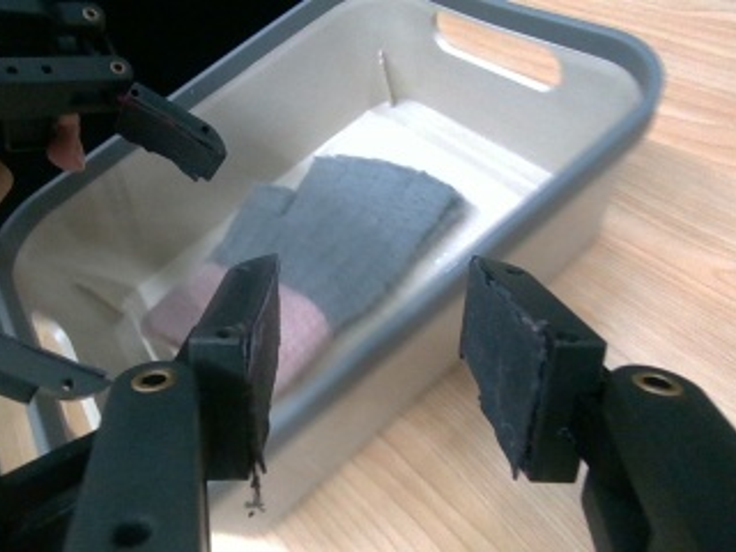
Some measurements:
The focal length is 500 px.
Input: Which of the spot at (709,357) or the glove at (355,226) is the shorter distance from the camera?
Output: spot at (709,357)
Input: What is the distance between the camera and the spot at (348,426) (inches)? Number only.
Output: 7.6
Input: For this image, determine the depth of the bin at (573,44). Answer in inches. Number only.
Output: 8.6
Input: Range to the spot at (173,221) (inches)? Number only.
Output: 11.8
Input: How far away does the spot at (90,49) sit from the point where this was shot (inches)? Number only.
Output: 6.9
Input: Estimate how far from the lens the spot at (401,109) is. Answer in inches. Number only.
Output: 13.3
